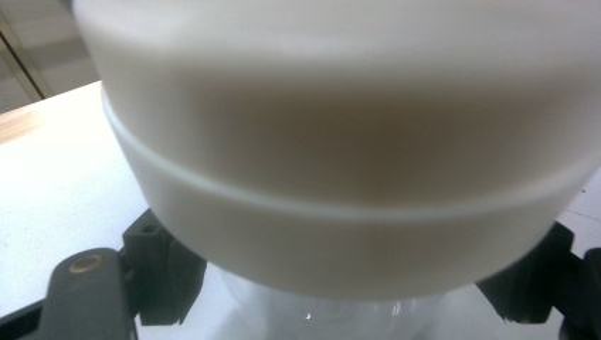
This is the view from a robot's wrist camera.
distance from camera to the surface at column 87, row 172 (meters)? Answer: 0.188 meters
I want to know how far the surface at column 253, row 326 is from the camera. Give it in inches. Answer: 4.0 inches
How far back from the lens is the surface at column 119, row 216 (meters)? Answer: 0.162 meters
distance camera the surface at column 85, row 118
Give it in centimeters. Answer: 23.2 centimeters
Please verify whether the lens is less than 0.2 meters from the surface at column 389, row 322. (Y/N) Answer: Y
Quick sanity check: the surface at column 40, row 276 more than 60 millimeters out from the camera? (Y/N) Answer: Y
